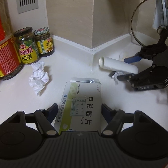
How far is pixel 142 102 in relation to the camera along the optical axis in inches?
8.12

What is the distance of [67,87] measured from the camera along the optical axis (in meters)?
0.18

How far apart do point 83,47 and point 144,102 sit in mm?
222

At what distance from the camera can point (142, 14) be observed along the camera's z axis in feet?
1.27

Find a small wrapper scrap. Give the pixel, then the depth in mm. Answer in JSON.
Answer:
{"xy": [116, 76], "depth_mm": 250}

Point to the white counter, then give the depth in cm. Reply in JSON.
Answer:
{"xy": [11, 100], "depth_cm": 19.6}

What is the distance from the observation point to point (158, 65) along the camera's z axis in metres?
0.15

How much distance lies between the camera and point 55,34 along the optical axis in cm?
32.4

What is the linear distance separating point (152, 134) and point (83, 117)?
0.10m

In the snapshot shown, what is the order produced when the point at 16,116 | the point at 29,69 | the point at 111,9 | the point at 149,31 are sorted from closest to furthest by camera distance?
the point at 16,116 < the point at 111,9 < the point at 29,69 < the point at 149,31

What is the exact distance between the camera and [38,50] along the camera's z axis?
0.31 meters

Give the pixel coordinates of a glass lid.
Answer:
[157, 25]

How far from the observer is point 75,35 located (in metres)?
0.26

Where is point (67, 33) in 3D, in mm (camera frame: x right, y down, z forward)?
(-51, -162, 275)

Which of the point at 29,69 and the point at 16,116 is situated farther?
the point at 29,69

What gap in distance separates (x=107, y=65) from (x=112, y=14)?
0.17 meters

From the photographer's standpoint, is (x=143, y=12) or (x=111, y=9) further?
(x=143, y=12)

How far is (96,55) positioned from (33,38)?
213mm

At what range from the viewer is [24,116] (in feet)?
0.25

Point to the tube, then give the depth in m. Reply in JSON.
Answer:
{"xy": [118, 64], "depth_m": 0.240}

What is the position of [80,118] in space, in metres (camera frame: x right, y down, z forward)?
(-0.004, 0.052, 0.138)
